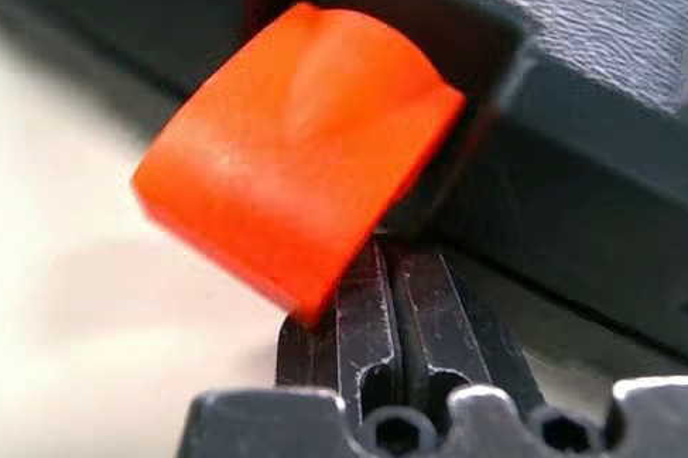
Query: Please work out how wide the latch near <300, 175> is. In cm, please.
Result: 2.9 centimetres wide.
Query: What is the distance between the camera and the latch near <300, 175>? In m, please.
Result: About 0.069 metres.
